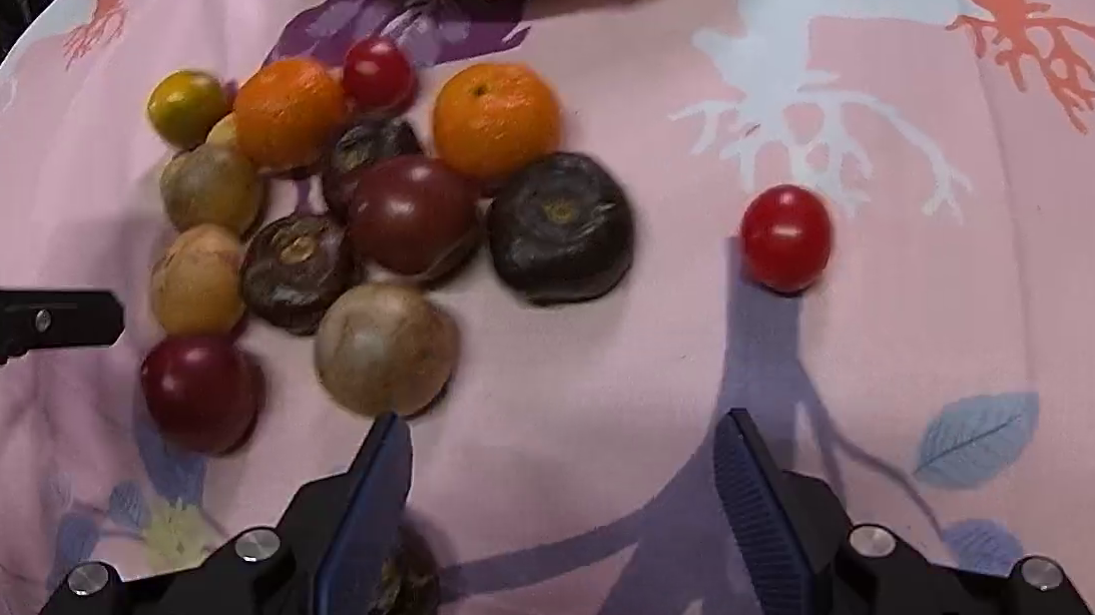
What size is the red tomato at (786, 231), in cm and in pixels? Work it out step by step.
Real size ≈ 3.1 cm
Edges: (786, 185), (786, 292)
Apparent size = 292 − 185 = 107 px
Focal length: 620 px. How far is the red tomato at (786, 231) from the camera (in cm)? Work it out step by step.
Distance from the camera = focal length × real size / apparent size = 620 × 3.1 / 107 = 18.0 cm
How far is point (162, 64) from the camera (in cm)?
30.2
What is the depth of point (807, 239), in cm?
16.4
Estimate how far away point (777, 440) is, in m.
0.158
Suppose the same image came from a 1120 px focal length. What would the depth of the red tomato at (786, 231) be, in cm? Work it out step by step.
Distance from the camera = focal length × real size / apparent size = 1120 × 3.1 / 107 = 32.4 cm
